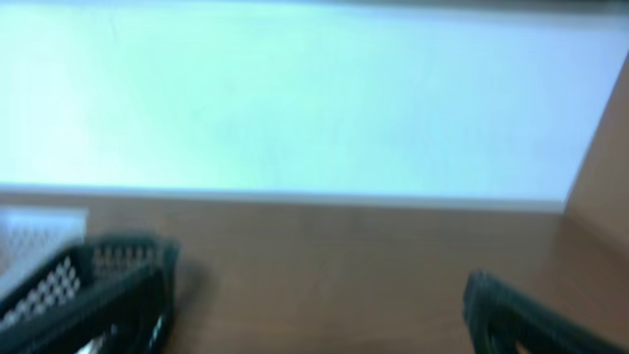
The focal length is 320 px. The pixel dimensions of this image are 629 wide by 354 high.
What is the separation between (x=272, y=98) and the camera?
58.5 cm

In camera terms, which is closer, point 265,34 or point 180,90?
point 265,34

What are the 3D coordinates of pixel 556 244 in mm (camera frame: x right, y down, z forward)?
(437, 123, 563)

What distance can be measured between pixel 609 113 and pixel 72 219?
89.6cm

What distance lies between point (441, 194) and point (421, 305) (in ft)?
1.011

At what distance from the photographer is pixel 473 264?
0.498 meters

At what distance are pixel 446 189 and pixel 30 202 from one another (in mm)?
823

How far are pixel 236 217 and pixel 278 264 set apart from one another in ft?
0.525

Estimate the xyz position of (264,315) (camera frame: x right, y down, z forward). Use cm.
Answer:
(-5.6, 16.9, 38.5)

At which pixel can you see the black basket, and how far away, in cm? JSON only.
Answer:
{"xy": [59, 289], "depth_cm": 32.8}

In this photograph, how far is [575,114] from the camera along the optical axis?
0.598 meters

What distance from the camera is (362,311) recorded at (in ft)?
1.302

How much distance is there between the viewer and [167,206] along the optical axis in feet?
2.033

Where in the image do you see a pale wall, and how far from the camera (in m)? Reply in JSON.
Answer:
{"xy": [296, 98], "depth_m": 0.585}

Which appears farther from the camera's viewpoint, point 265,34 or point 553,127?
point 553,127

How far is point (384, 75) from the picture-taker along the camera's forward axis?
1.867 feet

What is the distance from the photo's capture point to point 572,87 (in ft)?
1.899

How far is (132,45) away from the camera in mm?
551
